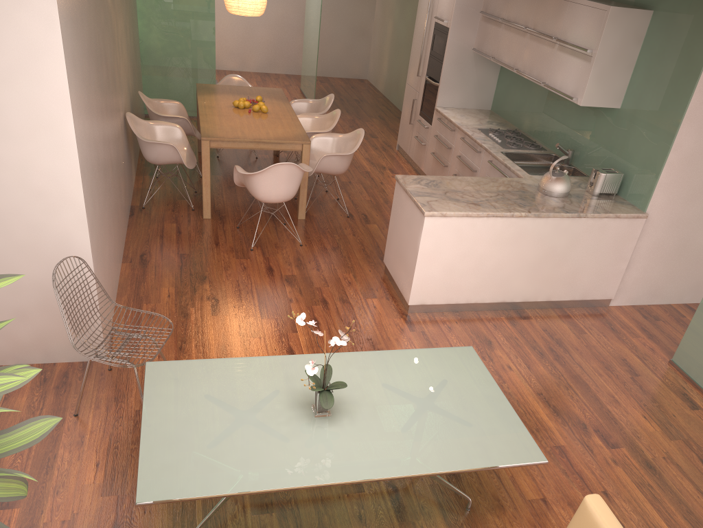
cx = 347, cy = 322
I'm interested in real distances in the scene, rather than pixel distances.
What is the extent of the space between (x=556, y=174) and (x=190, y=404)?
3.57 metres

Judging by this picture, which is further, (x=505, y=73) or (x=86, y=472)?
(x=505, y=73)

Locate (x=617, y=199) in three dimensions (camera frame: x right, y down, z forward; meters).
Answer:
(2.29, -1.05, 5.12)

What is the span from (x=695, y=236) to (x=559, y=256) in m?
1.29

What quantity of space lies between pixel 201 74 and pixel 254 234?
3.92 m

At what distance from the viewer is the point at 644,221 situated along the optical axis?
4934 millimetres

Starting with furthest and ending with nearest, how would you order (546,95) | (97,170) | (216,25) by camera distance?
(216,25) > (546,95) > (97,170)

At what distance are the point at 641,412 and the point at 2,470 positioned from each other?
4033mm

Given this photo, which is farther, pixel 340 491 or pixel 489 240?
pixel 489 240

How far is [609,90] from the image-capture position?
5037 millimetres

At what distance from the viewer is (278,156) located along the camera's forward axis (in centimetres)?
780

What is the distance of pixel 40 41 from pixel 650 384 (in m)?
4.42

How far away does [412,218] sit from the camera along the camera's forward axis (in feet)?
15.4

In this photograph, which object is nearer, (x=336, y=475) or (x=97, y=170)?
(x=336, y=475)

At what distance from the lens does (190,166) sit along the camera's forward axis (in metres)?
5.96

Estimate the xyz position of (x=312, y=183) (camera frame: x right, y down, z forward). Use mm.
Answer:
(-403, -1633, 7128)

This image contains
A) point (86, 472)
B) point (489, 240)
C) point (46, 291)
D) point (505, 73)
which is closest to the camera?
point (86, 472)

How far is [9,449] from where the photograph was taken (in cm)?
134

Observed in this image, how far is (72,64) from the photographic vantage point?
321 centimetres

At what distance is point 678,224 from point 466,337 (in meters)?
2.10

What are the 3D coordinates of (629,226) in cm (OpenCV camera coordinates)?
(230, -78, 493)

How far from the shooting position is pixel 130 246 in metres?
5.38

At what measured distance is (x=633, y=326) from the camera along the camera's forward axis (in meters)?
5.15
